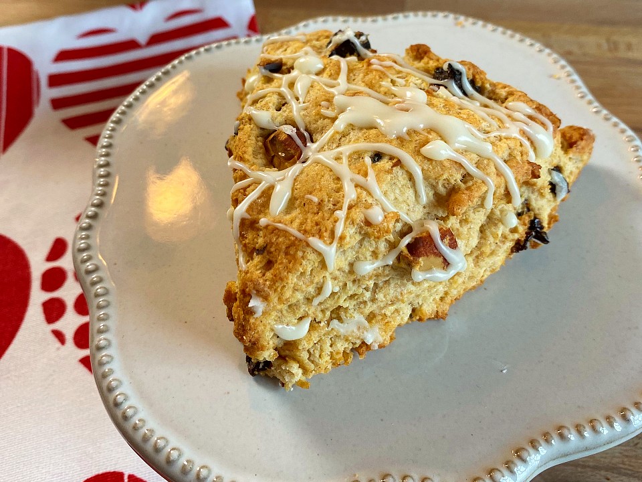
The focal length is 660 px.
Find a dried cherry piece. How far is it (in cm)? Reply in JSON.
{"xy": [348, 45], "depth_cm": 19.3}
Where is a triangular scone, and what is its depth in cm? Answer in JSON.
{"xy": [376, 195], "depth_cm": 15.5}
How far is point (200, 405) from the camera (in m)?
0.16
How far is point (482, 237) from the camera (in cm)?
17.2
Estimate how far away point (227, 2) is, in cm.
27.8
